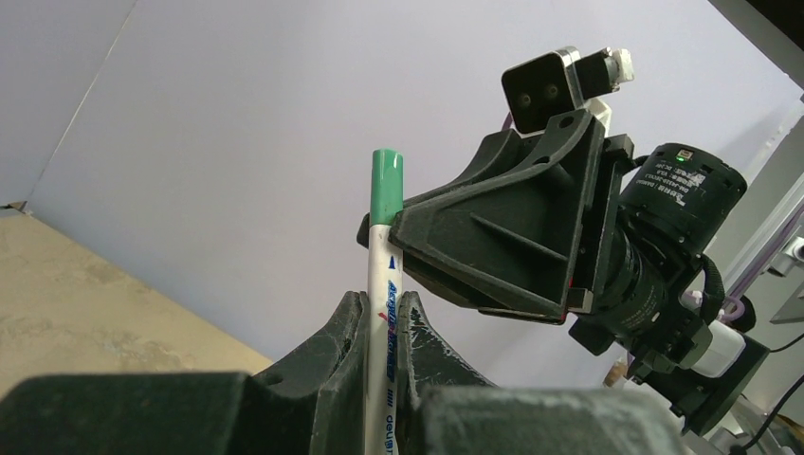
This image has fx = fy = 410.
Prompt: Not the length, the width: how wide is the green cap? Measure in m. Tell me briefly.
Response: The green cap: about 0.011 m.

Prompt: How far off is the green cap from whoever took this picture? Measure in m. Tell me briefly.
Response: I'd estimate 0.152 m.

